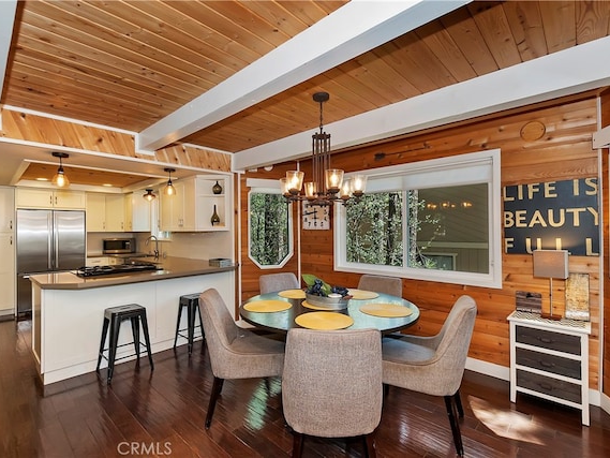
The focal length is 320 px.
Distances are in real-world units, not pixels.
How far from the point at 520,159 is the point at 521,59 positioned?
43.6 inches

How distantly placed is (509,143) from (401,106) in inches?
44.7

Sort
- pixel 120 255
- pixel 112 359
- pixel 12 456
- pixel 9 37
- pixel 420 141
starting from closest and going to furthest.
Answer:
pixel 9 37, pixel 12 456, pixel 112 359, pixel 420 141, pixel 120 255

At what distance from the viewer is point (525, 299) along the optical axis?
2.88 meters

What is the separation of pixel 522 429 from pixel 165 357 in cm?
340

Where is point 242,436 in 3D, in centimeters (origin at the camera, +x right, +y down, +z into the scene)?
(-44, 145, 222)

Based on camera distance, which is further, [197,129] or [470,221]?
[470,221]

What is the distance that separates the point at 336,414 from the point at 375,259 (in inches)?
109

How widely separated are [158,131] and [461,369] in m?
3.28

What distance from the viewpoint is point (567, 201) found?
8.79 feet

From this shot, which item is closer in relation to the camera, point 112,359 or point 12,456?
point 12,456

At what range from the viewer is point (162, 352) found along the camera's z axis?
148 inches

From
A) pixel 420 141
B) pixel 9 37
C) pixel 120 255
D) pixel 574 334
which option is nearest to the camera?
pixel 9 37

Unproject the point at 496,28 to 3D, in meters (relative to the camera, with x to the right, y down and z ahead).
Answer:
(1.06, -1.11, 1.77)

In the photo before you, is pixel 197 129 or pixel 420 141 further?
pixel 420 141

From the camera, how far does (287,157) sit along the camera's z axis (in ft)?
12.5

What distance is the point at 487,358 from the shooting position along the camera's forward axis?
3135 mm

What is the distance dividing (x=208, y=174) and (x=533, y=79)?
12.1 feet

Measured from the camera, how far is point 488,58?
208 centimetres

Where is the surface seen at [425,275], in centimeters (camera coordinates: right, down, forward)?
(137, 53, 364)

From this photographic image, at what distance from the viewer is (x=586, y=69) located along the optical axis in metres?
1.93

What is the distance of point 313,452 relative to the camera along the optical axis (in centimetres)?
206

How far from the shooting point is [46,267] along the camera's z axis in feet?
17.8
